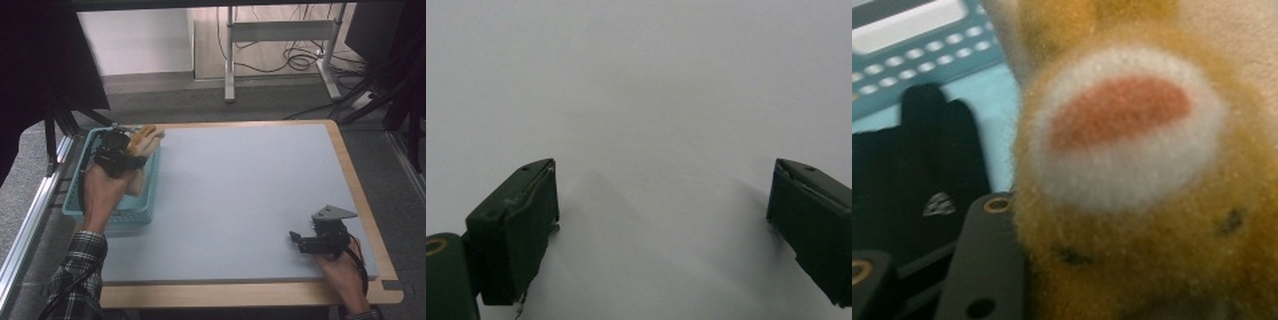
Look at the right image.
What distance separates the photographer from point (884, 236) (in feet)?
0.71

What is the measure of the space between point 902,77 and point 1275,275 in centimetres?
28.3

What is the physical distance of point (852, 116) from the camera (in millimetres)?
290

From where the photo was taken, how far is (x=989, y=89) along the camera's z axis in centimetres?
28.2

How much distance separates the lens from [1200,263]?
5.8 cm

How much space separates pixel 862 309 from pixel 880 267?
11 mm

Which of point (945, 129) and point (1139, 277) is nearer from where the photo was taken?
point (1139, 277)

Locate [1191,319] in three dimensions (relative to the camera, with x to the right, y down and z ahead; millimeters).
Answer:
(25, 31, 65)

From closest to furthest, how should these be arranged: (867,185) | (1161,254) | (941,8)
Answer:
(1161,254)
(867,185)
(941,8)

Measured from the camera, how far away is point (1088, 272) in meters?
0.06

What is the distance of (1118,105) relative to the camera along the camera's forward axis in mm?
55

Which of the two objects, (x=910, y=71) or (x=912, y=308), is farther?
(x=910, y=71)

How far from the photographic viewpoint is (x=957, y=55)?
0.901 ft

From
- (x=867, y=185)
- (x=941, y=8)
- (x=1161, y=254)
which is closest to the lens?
(x=1161, y=254)

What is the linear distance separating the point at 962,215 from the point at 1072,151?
0.603 feet

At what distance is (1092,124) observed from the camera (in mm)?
55

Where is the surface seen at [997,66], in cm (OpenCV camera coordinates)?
(-5.3, -7.5, 28.9)

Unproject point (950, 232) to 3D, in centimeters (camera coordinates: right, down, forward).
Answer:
(-6.7, 4.3, 21.9)

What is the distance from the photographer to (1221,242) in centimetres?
5.7

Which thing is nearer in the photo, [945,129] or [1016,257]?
[1016,257]

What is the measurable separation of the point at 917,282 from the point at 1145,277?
50mm
